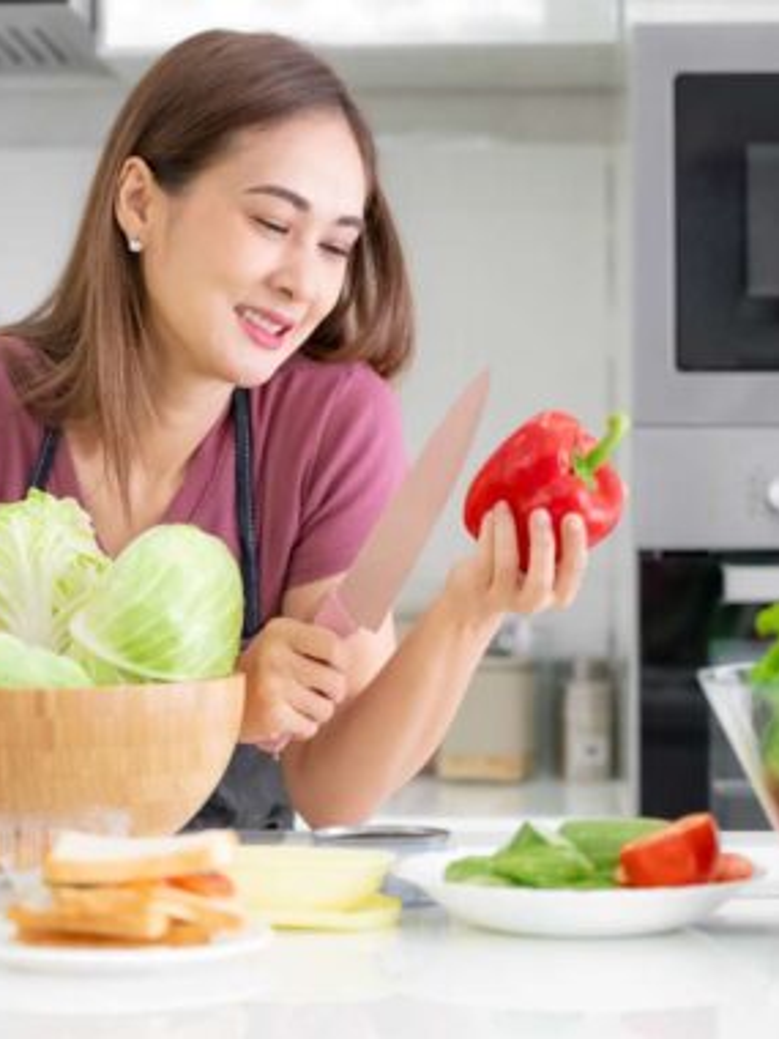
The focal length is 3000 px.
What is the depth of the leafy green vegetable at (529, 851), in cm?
157.5
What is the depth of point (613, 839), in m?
1.600
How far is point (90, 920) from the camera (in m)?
1.446
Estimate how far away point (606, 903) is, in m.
1.538
